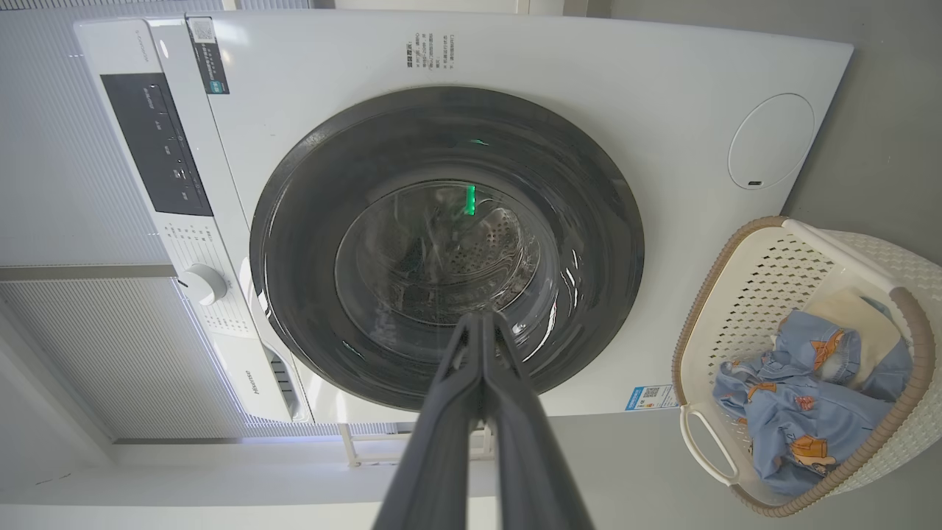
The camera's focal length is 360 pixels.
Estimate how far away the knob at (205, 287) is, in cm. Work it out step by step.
True size ≈ 5.2 cm
Endpoints: (192, 265), (214, 301)
Size in the image = √((214 - 192)² + (301 - 265)²) = 42 px
Depth = focal length · true size / size in the image = 360 · 5.2 / 42 = 44.6 cm
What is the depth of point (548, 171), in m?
0.366
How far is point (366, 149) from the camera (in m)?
0.333
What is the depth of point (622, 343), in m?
0.549
